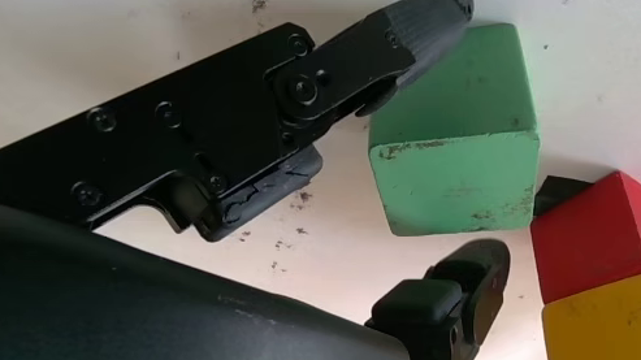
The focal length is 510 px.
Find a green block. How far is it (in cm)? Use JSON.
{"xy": [454, 137], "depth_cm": 14.1}
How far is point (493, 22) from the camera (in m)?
0.17
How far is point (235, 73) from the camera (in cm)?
8.9
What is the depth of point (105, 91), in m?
0.19
